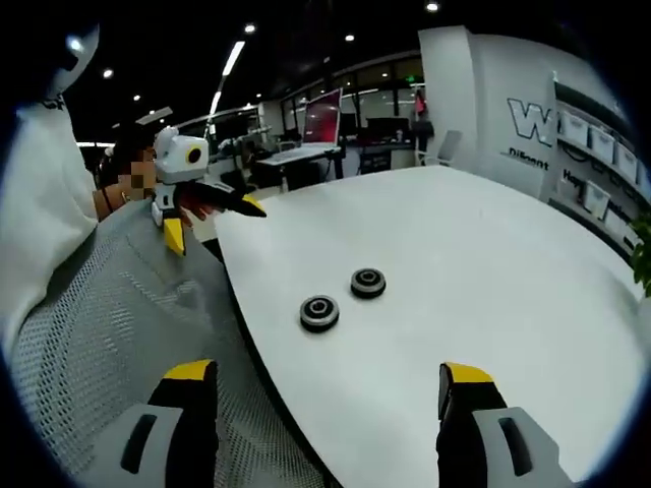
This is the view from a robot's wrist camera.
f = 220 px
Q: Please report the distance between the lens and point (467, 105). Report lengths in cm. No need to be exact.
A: about 134 cm
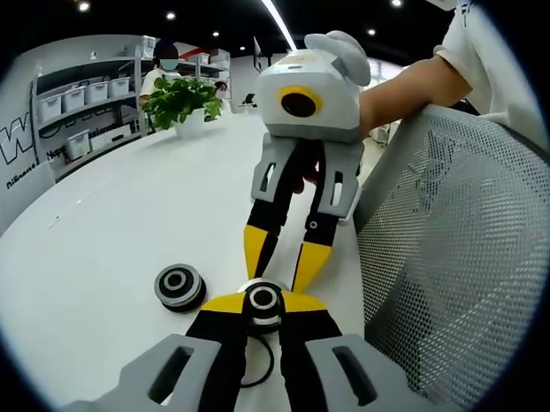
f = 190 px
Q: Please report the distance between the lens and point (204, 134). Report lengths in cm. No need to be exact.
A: about 76 cm
